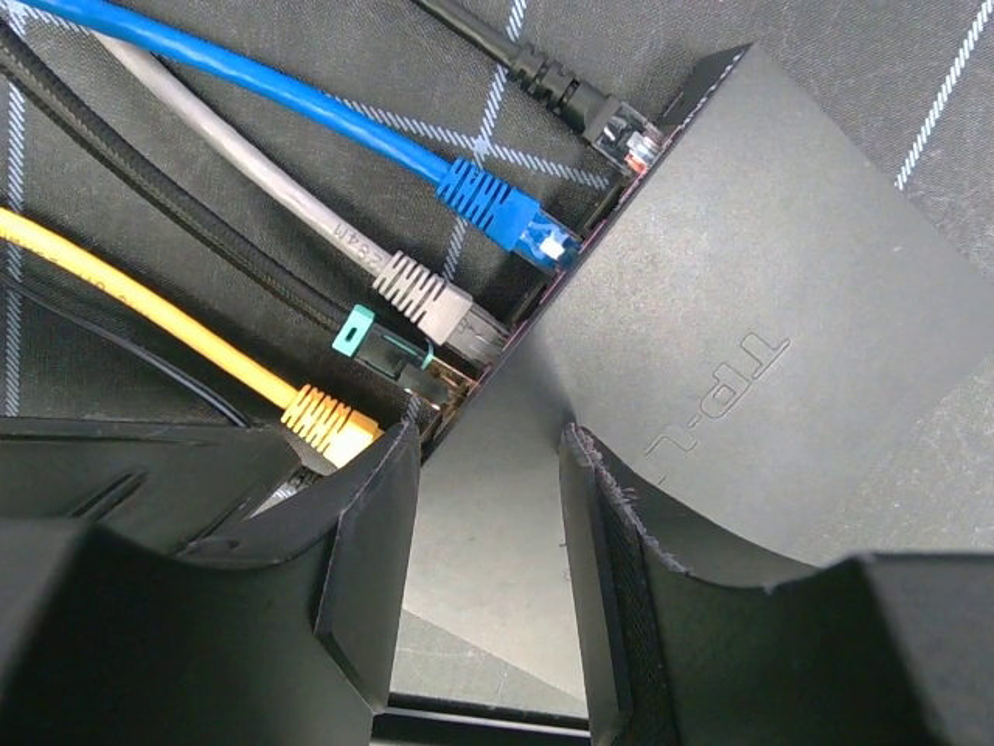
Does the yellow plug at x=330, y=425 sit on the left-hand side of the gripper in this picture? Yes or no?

yes

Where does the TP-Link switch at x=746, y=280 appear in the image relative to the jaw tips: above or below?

above

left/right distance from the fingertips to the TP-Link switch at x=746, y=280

right 0.060 m

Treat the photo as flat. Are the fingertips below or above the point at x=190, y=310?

below

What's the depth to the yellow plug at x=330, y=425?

0.154 m

